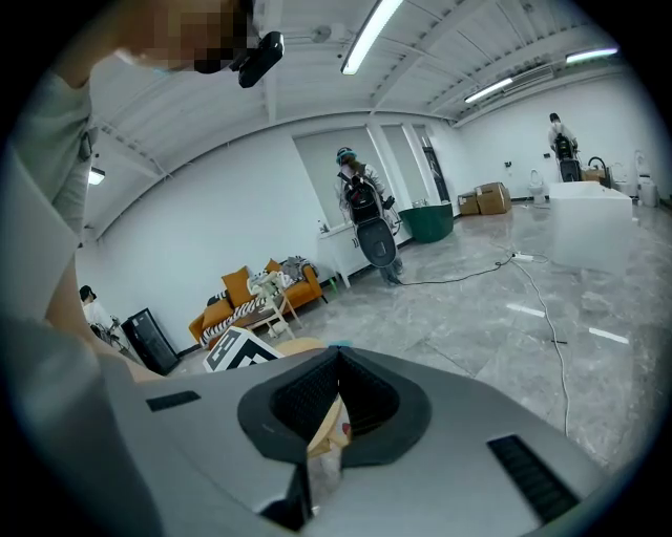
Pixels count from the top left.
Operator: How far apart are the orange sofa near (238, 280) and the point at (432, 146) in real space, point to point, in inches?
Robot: Best guess: 205.6 inches.
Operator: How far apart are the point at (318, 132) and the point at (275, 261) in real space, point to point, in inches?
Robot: Best guess: 92.5 inches.
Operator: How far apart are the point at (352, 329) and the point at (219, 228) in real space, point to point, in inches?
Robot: Best guess: 87.7 inches.
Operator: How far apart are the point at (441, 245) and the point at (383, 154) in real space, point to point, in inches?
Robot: Best guess: 81.3 inches.
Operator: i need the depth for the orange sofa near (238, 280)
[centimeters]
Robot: Around 196.1 centimeters.
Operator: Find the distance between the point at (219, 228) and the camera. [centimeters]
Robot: That's 191.7 centimeters.
